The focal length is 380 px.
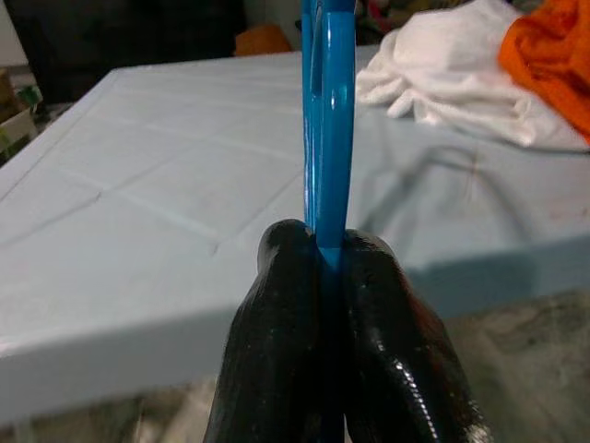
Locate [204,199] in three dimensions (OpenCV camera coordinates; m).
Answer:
(-0.055, -0.012, 0.217)

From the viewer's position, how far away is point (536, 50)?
0.313m

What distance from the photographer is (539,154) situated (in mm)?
250

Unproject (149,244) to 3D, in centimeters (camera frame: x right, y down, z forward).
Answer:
(-7.1, 1.1, 17.8)

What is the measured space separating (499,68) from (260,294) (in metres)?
0.364

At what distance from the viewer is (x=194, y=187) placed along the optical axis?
9.09 inches

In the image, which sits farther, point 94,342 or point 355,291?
point 94,342

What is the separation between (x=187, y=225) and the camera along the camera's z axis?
0.632ft

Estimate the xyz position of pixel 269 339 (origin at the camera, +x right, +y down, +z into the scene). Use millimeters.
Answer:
(-5, 18, 58)

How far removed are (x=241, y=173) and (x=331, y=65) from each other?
17.8 centimetres

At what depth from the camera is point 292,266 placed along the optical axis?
0.233ft

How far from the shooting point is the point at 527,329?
982 millimetres

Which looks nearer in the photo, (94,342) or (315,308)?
(315,308)

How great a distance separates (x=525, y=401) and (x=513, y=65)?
2.657 ft

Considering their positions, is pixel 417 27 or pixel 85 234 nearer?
pixel 85 234

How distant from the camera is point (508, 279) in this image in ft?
0.560

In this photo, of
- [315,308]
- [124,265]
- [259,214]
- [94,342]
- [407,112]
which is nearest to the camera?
[315,308]

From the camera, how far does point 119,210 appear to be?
0.209 metres

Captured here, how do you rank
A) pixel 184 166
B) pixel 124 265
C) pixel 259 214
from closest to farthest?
pixel 124 265, pixel 259 214, pixel 184 166

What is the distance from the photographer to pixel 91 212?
20.7cm

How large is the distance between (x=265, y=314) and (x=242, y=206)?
15.0 centimetres

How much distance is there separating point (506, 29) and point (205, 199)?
326 millimetres
